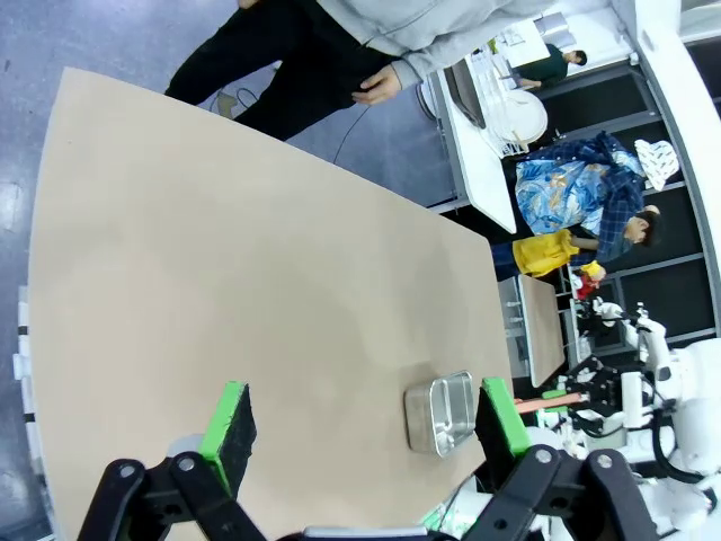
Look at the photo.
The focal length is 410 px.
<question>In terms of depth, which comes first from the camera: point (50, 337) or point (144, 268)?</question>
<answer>point (50, 337)</answer>
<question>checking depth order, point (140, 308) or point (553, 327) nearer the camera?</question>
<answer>point (140, 308)</answer>
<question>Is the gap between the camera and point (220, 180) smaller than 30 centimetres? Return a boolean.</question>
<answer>False</answer>
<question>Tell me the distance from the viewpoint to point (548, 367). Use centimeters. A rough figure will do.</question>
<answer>225</answer>
